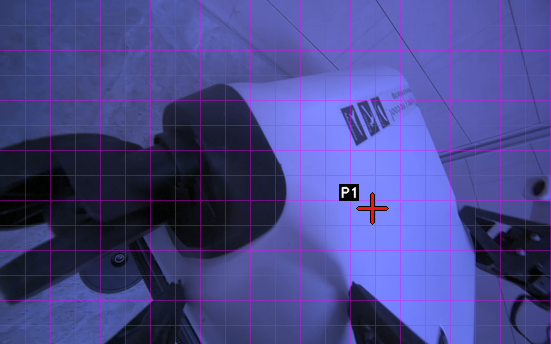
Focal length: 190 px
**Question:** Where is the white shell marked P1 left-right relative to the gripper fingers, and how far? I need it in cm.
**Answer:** 7.3cm to the right

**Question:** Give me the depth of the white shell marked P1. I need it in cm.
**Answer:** 13.0cm

